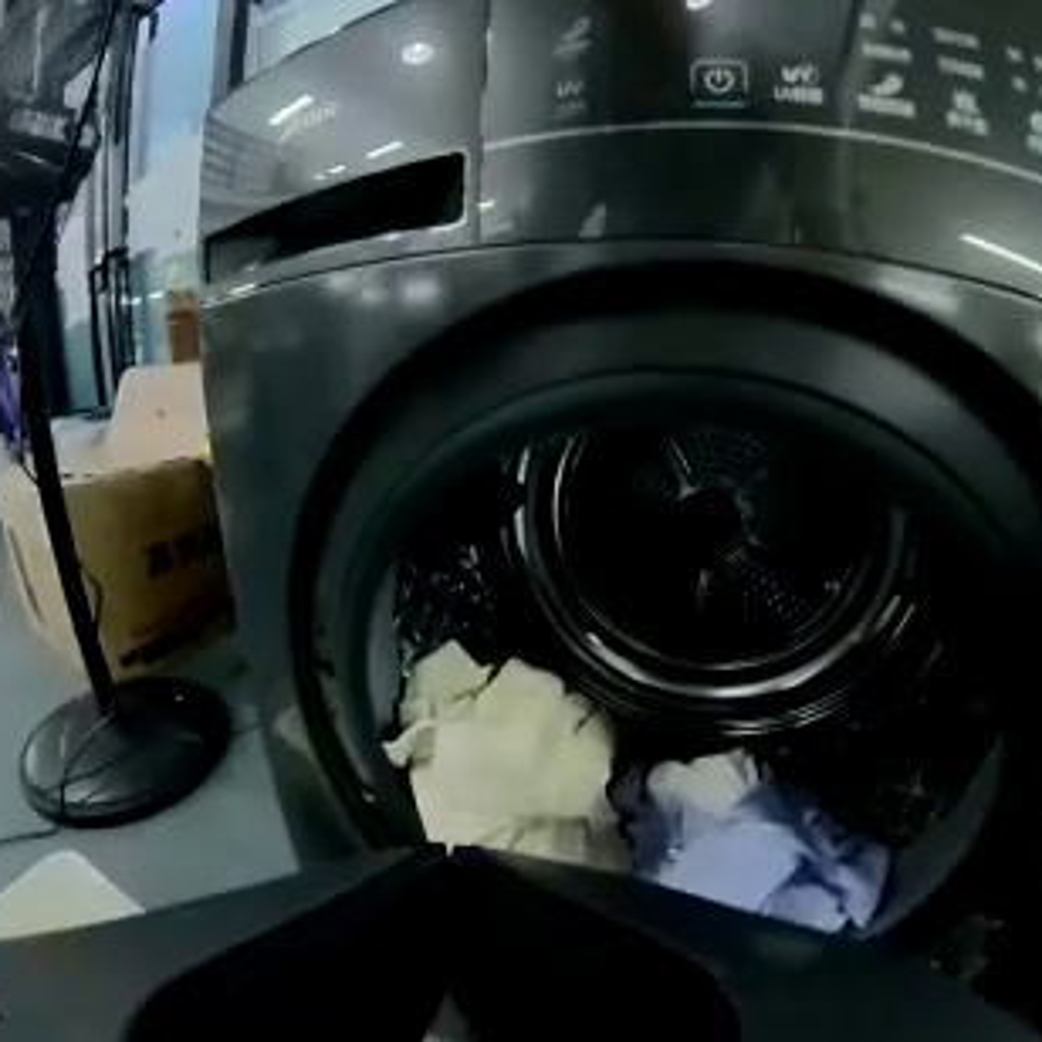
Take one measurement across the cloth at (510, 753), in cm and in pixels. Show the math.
Real size: about 14.3 cm
Opposite edges: (399, 735), (609, 769)
Apparent size = sqrt((609 - 399)^2 + (769 - 735)^2) = 213 px
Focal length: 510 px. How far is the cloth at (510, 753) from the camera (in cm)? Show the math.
Distance from the camera = focal length * real size / apparent size = 510 * 14.3 / 213 = 34.2 cm
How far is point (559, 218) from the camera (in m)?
0.150
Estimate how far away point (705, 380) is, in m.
0.163
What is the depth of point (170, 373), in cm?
121.6
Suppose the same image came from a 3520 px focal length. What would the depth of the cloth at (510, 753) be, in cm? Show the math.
Distance from the camera = focal length * real size / apparent size = 3520 * 14.3 / 213 = 236.3 cm
